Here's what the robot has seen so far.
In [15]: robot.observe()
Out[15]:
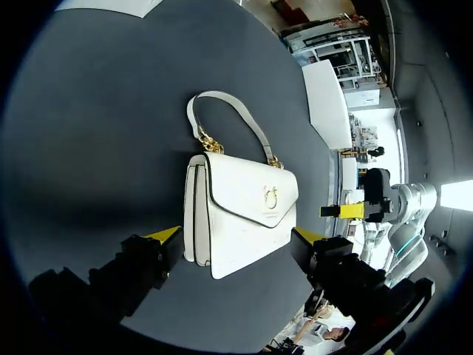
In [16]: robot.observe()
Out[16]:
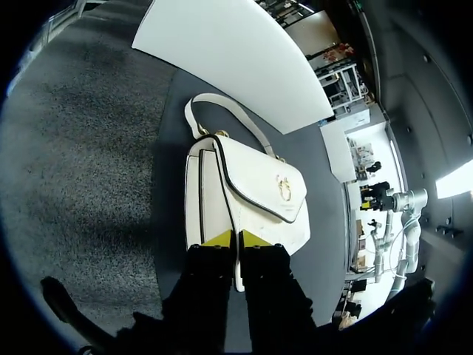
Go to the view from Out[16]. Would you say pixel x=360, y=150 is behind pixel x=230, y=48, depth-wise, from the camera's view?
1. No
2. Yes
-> 2
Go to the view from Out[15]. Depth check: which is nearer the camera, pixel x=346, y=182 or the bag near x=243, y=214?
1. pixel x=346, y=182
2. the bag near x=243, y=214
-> 2
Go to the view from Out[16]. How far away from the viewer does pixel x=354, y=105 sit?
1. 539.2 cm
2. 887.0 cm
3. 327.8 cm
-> 3
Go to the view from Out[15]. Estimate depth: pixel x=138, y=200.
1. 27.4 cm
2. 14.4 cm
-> 2
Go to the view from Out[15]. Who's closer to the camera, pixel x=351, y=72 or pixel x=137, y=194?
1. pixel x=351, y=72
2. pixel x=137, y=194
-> 2
